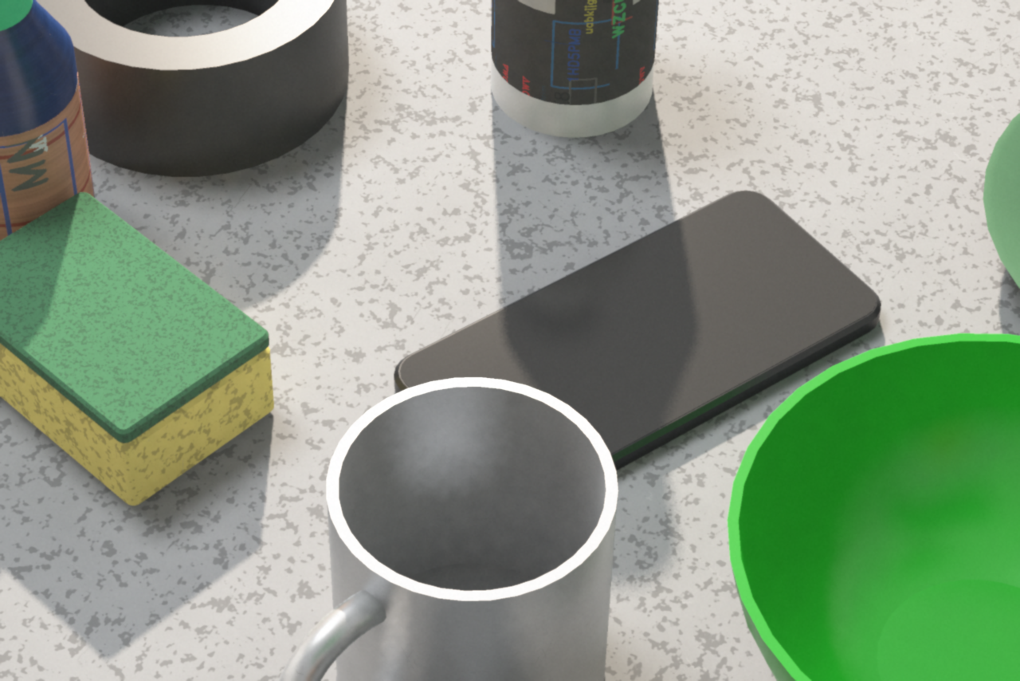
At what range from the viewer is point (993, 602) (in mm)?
753

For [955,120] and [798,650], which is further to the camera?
[955,120]

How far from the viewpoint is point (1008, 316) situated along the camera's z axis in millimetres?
839

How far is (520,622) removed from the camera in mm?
663

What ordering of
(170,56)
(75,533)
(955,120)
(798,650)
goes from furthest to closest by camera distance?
(955,120) > (170,56) > (75,533) > (798,650)

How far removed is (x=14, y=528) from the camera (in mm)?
772

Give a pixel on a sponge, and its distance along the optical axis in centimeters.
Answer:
(123,349), 77.4 centimeters

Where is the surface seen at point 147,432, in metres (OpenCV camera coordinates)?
(-0.107, 0.027, 0.761)

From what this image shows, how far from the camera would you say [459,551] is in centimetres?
75.6

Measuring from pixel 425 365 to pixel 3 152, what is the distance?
0.147 metres

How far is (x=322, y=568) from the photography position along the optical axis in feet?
2.503

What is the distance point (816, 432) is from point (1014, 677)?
0.090 m

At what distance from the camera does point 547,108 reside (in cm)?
88.8

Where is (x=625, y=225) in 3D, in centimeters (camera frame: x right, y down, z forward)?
(3.9, -3.9, 86.6)

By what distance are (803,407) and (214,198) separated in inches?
9.42

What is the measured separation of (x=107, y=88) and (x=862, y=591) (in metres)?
0.303

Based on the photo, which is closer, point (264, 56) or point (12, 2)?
point (12, 2)

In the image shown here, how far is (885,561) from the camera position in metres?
0.759
